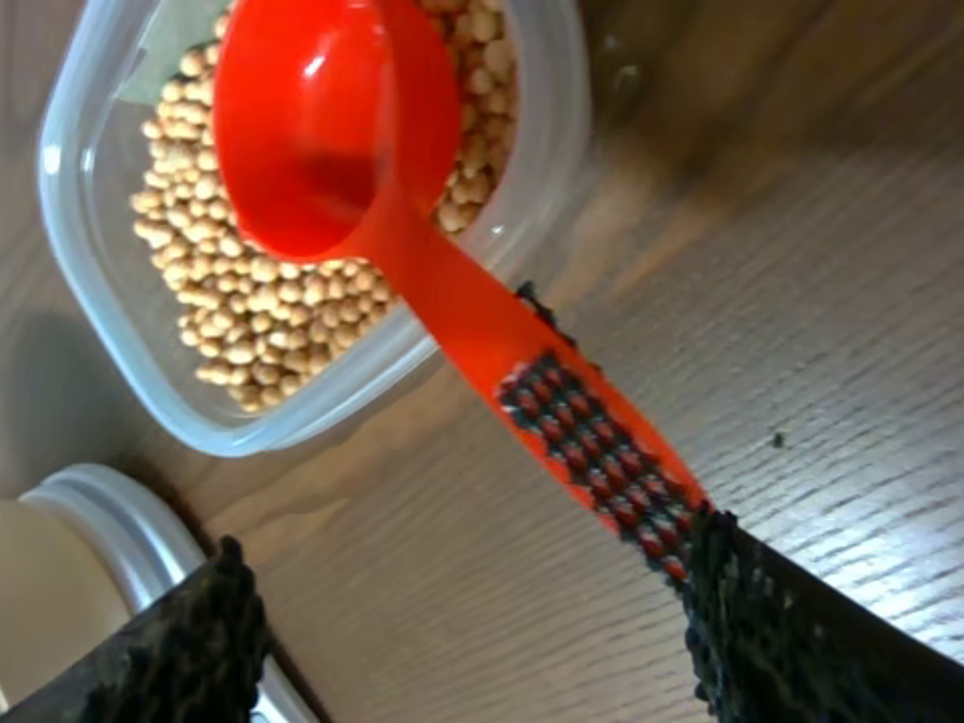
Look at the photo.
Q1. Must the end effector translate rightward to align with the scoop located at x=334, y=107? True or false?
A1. false

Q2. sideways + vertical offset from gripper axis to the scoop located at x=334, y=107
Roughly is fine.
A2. It's 3 cm to the left and 6 cm up.

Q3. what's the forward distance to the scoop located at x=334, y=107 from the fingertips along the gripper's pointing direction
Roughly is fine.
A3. 10 cm or so.

